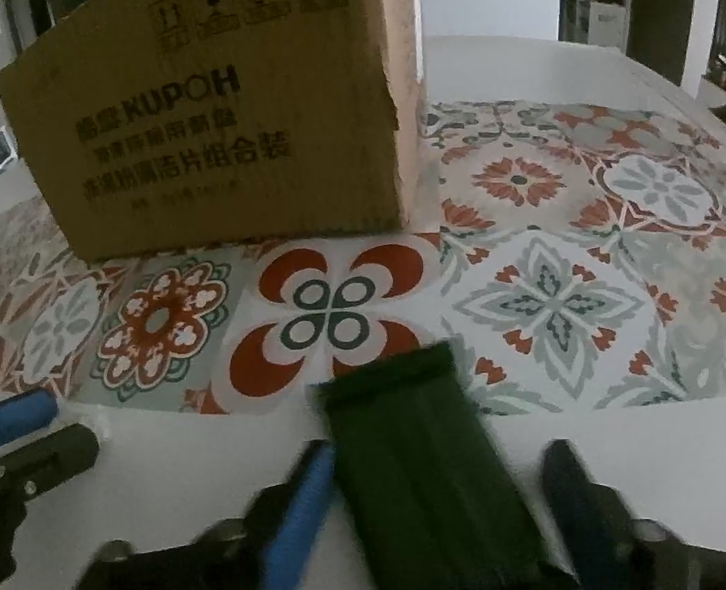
Of pixel <589, 235> and pixel <586, 103>, which has the smaller depth? Pixel <589, 235>.
What's the camera depth reading for the green packet at <438, 498>? 10 cm.
Work out how far pixel <523, 515> is from the camera's viewpoint. 9 cm.
